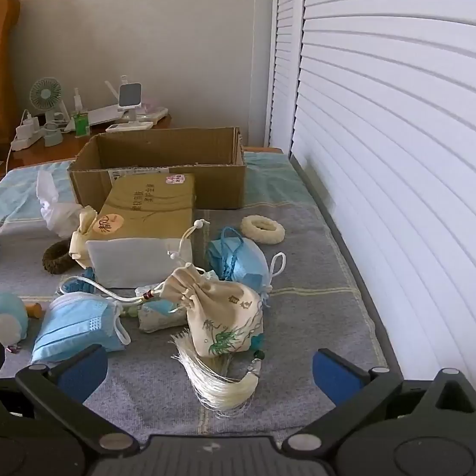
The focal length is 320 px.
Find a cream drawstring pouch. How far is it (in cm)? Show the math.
Position in the image: (223, 311)
Edges: (188, 264), (245, 350)
Size in the image = √((245 - 188)² + (350 - 264)²) = 103 px
Real size ≈ 7.6 cm
Distance from the camera = focal length × real size / size in the image = 320 × 7.6 / 103 = 23.6 cm
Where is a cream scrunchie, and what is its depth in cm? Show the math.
Position in the image: (261, 230)
Edges: (241, 223), (284, 237)
Size in the image = √((284 - 241)² + (237 - 223)²) = 45 px
Real size ≈ 4.8 cm
Distance from the camera = focal length × real size / size in the image = 320 × 4.8 / 45 = 34.1 cm
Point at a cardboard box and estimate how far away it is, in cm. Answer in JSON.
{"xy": [211, 154], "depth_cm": 47.1}
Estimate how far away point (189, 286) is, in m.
0.240
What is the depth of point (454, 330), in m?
0.170
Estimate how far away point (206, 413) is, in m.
0.210
